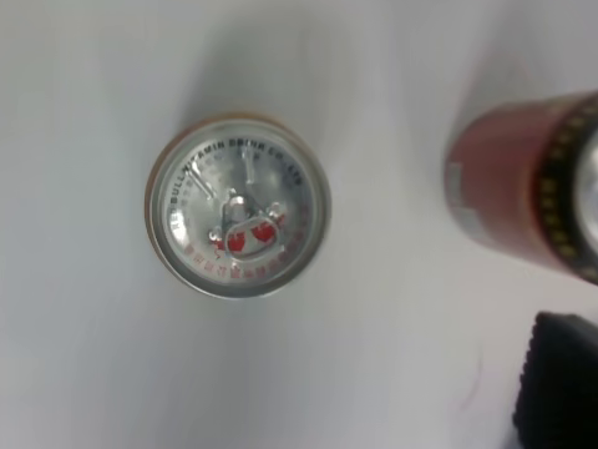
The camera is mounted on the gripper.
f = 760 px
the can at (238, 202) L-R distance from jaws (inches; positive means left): -0.4
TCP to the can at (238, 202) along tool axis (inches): 4.8
